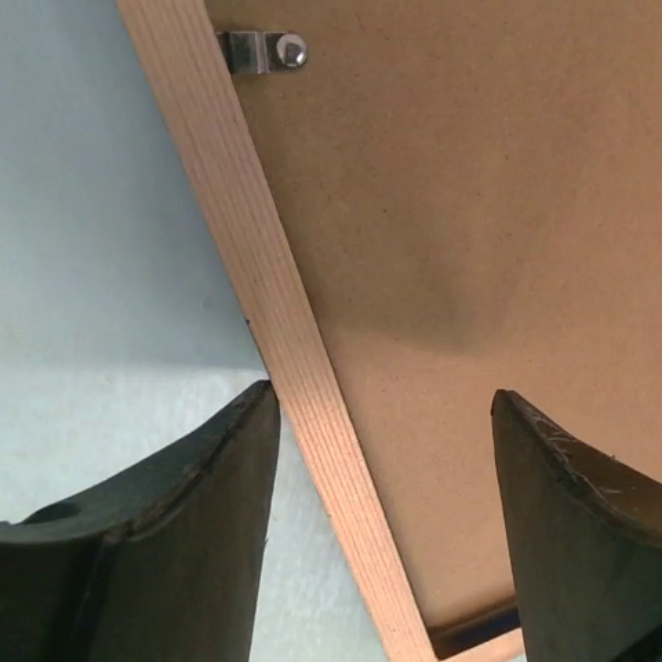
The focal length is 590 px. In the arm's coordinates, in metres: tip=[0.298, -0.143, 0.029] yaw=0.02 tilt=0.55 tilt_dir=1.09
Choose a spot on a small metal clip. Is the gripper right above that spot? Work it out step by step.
Small metal clip: pixel (261, 51)
Where the gripper would land: (371, 372)
Offset right in the picture ≈ -0.023 m
Offset up in the picture ≈ 0.081 m
Picture right, in the arm's axes = (cos(yaw), sin(yaw)) = (cos(0.02), sin(0.02)) = (1.000, 0.020)
Picture up, in the arm's axes = (-sin(yaw), cos(yaw)) = (-0.020, 1.000)
Move = offset right × picture right + offset up × picture up = -0.023 × (1.000, 0.020) + 0.081 × (-0.020, 1.000) = (-0.025, 0.081) m
Goal = tip + move = (0.298, -0.143) + (-0.025, 0.081) = (0.273, -0.062) m
Distance to move = √((-0.025)² + 0.081²) = 0.085 m
Lined up (within 0.02 m)? 0.085 ≥ 0.02, so no
